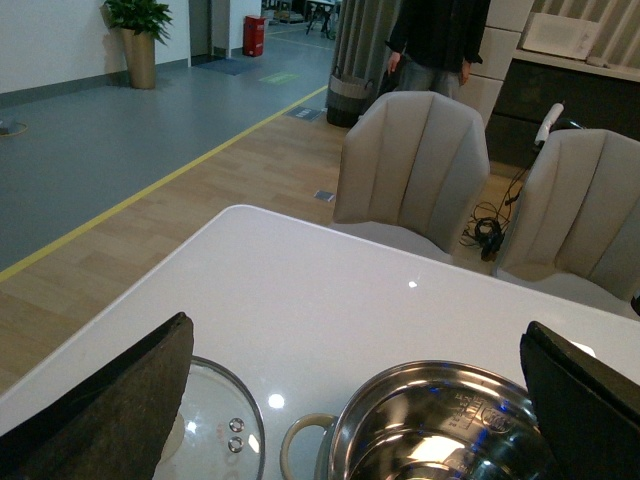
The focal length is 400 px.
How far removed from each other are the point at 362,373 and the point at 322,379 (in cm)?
5.6

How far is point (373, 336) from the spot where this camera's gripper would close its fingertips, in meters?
0.51

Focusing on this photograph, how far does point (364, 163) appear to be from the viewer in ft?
4.47

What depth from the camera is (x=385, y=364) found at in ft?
1.81

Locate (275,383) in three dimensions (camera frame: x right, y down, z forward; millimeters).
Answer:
(-54, 173, 501)

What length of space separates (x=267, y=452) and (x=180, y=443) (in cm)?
9.2

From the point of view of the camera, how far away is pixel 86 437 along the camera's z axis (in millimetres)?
61

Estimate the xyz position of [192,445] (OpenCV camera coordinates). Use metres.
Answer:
(-0.133, 0.211, 0.419)

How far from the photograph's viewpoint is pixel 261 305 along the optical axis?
0.62 m

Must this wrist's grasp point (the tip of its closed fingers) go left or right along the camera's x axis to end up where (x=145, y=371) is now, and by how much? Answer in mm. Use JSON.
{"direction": "left", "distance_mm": 42}

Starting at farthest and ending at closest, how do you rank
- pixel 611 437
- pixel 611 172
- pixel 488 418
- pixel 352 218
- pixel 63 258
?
1. pixel 63 258
2. pixel 352 218
3. pixel 611 172
4. pixel 488 418
5. pixel 611 437

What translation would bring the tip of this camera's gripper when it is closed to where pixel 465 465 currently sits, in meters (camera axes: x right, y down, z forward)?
(0.130, 0.187, 0.273)

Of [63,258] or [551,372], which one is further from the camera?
[63,258]

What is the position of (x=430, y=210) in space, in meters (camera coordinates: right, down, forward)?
(0.390, -0.123, 1.392)

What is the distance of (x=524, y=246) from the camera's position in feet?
4.25

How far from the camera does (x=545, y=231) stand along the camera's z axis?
4.215ft

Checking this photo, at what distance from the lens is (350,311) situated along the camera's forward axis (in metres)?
0.63

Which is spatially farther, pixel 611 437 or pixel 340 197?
pixel 340 197

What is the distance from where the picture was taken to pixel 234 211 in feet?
2.79

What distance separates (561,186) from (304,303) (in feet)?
3.27

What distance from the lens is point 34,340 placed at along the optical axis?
1.42 meters

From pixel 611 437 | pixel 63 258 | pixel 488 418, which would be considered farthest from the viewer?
pixel 63 258

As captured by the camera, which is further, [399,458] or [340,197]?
[340,197]

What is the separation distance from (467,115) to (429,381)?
3.432 feet

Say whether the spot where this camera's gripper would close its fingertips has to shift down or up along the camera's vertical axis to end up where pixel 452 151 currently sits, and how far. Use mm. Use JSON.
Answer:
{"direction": "up", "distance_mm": 320}

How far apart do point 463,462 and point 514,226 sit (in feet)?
3.45

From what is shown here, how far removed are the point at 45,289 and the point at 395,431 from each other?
1730mm
